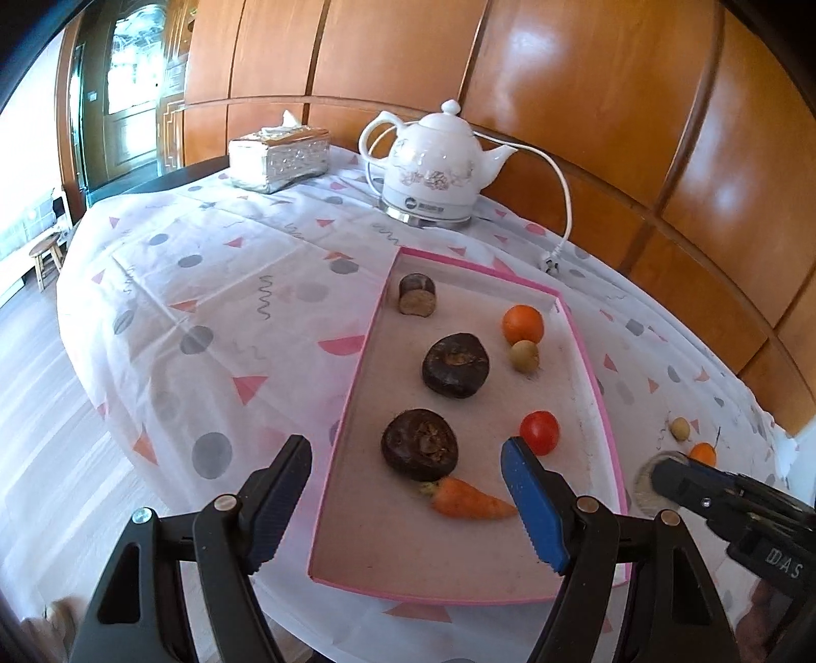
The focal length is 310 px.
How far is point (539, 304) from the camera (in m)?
0.33
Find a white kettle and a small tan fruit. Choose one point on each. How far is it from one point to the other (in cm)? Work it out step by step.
White kettle: pixel (434, 163), depth: about 36.7 cm
Small tan fruit: pixel (524, 355), depth: about 24.3 cm
Offset in the image plane: about 26.5 cm
Depth offset = 36.7 - 24.3 = 12.4 cm
Total distance = sqrt(offset in the image plane^2 + depth offset^2) = sqrt(26.5^2 + 12.4^2) = 29.3 cm
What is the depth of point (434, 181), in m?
0.38
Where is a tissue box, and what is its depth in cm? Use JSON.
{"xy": [278, 158], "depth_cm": 41.8}
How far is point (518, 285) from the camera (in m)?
0.32
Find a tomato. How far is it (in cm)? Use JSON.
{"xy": [539, 431], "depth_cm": 19.0}
